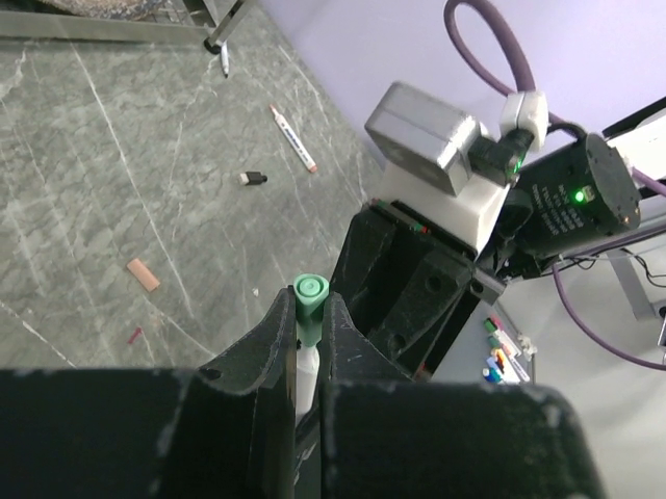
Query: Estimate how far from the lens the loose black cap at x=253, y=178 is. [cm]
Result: About 49.1 centimeters
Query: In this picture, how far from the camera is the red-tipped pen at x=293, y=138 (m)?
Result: About 0.589 meters
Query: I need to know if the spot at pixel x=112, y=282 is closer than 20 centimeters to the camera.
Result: No
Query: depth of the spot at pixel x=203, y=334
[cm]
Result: About 37.7 centimeters
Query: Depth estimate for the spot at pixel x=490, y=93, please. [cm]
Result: About 68.3 centimeters
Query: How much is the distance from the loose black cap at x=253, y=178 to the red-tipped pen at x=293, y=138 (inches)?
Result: About 5.1 inches
